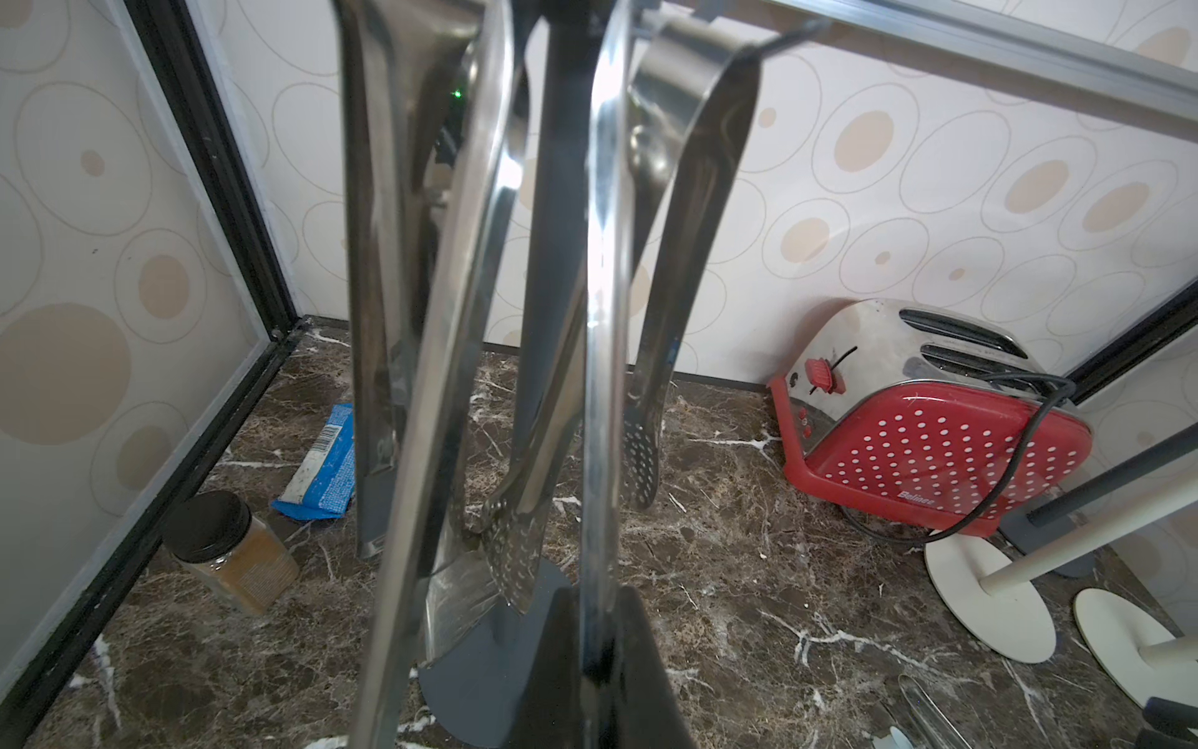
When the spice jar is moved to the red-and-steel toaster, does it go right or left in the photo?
right

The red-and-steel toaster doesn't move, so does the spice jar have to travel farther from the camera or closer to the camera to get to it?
farther

